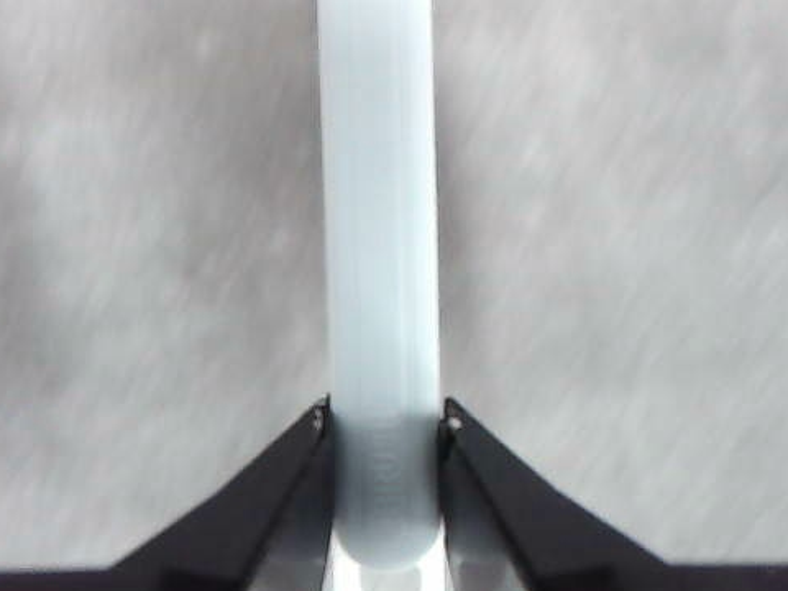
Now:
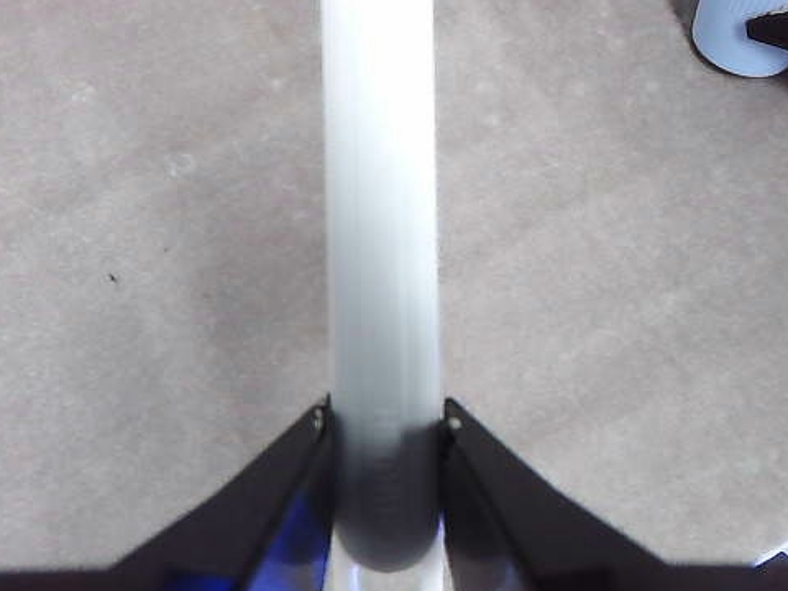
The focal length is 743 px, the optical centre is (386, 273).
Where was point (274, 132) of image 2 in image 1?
[183, 124]
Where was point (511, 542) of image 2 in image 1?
on the gripper
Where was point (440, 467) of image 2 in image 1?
on the gripper
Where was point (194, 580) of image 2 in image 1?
on the gripper
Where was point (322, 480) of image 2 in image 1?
on the gripper
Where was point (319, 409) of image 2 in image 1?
on the gripper
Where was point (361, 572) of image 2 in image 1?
moved
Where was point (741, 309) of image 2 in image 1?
out of view
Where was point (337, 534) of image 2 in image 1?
moved
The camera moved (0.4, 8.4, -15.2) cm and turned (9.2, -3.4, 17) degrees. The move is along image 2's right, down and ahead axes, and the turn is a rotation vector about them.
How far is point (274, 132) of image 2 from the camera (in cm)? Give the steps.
Match in image 1: (183, 124)
Lens distortion: small
With the camera's turn undone = (183, 124) rotated by (-9.2, 3.4, -17) degrees = (215, 302)
Shift in y = 302 − 132 = 170 px
Pixels from centre = 302 − 273 = 29 px
Depth = (focal length × move down − pixels from centre × move ahead) ÷ shift = (743 × 8.4 − 29 × (-15.2)) ÷ 170 = (6241.2 − (-440.8)) ÷ 170 = 6682 ÷ 170 = 39.3 cm
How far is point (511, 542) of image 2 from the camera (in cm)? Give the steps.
Match in image 1: it moves with the camera, so can't triangulate
Estimated depth ≈ 8.5 cm
